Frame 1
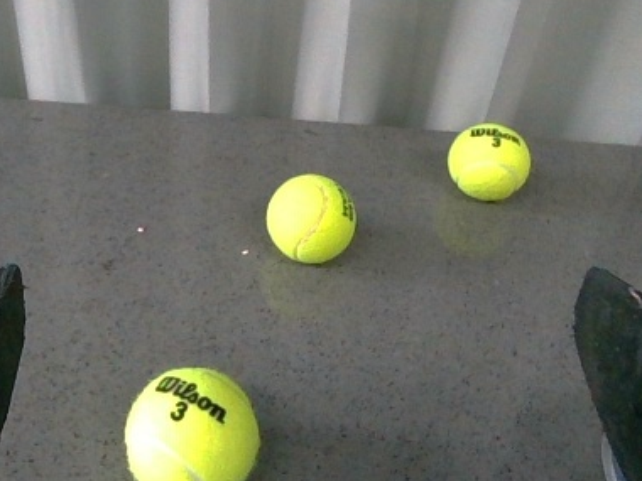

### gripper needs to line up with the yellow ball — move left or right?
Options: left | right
left

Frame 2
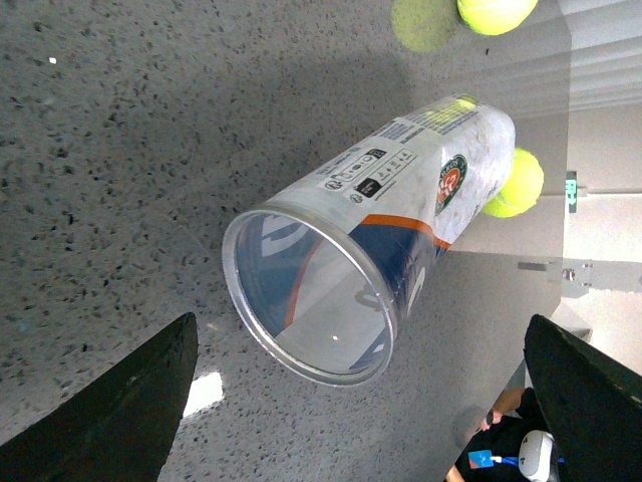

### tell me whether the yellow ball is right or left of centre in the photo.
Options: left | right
right

